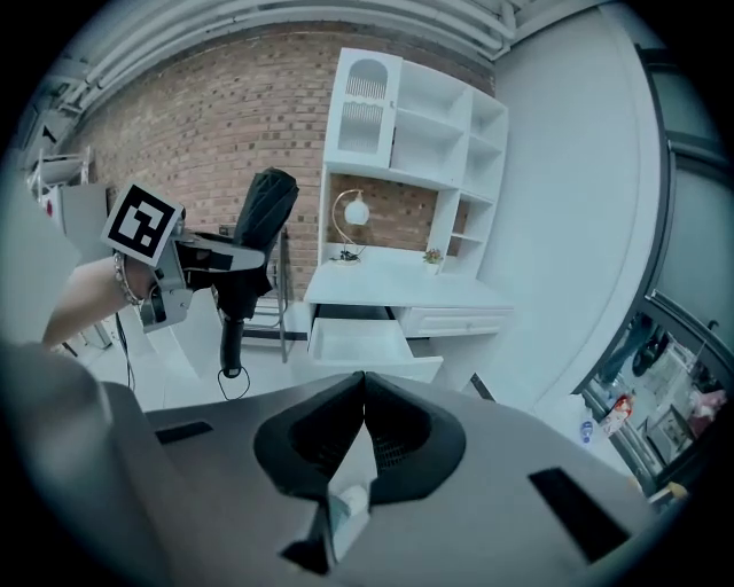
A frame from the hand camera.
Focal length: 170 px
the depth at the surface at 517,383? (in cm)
74.0 cm.
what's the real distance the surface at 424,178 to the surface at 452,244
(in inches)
22.9 in.
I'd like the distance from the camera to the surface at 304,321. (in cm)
132.4 cm.
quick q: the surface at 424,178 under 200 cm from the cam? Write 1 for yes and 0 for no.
1
